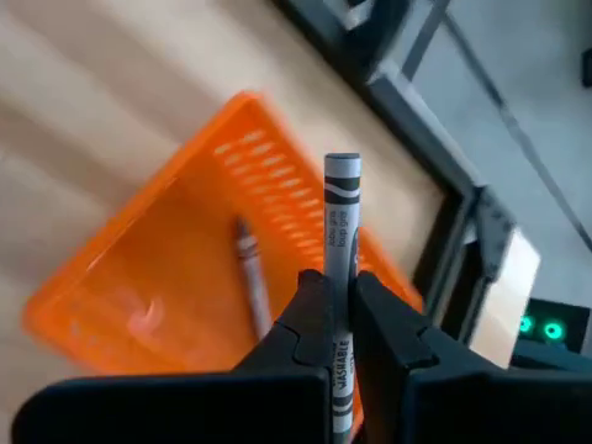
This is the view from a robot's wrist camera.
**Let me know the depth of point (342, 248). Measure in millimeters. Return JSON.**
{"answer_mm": 96}

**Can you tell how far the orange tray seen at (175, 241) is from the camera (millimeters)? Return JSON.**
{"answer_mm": 199}

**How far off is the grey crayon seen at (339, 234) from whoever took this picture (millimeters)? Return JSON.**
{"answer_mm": 95}

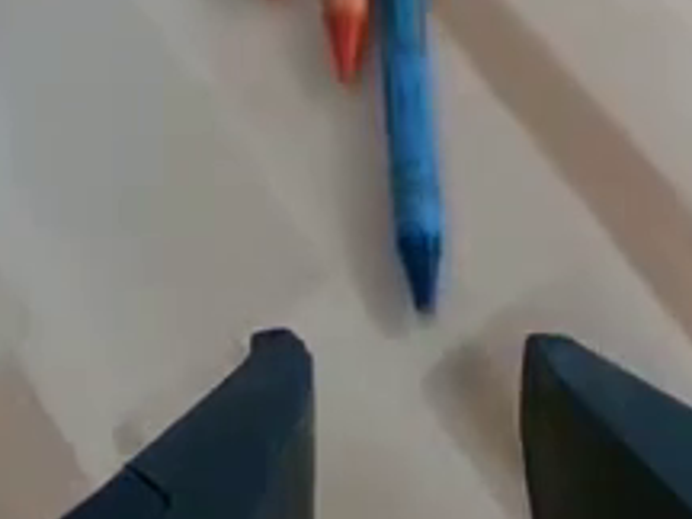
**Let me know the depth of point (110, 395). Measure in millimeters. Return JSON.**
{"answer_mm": 175}

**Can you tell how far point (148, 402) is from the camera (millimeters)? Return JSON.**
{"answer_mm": 175}

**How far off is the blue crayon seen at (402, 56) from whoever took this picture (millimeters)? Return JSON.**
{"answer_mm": 184}

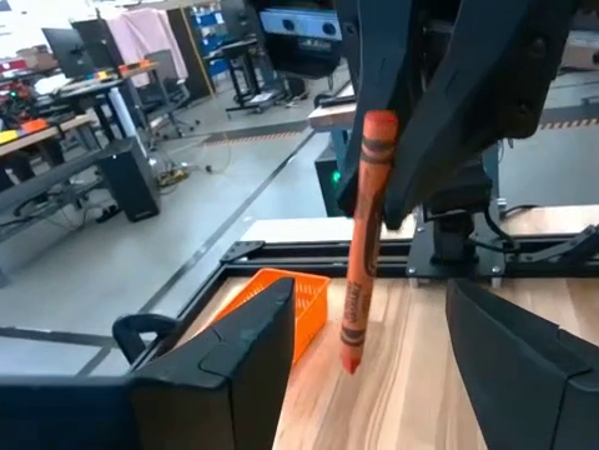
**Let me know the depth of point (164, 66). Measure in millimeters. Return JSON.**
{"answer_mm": 5312}

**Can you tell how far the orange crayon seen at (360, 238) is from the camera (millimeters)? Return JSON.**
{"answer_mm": 111}

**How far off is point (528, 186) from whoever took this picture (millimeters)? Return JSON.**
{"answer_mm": 2432}

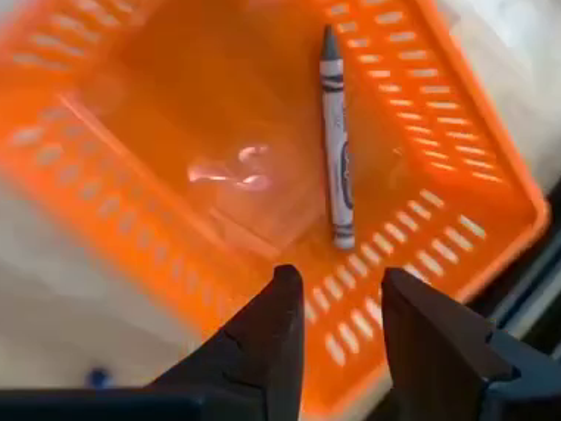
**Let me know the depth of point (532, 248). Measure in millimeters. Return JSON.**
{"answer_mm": 230}

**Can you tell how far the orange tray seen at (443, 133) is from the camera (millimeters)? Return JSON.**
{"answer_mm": 177}

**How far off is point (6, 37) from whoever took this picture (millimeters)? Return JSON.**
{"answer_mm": 109}

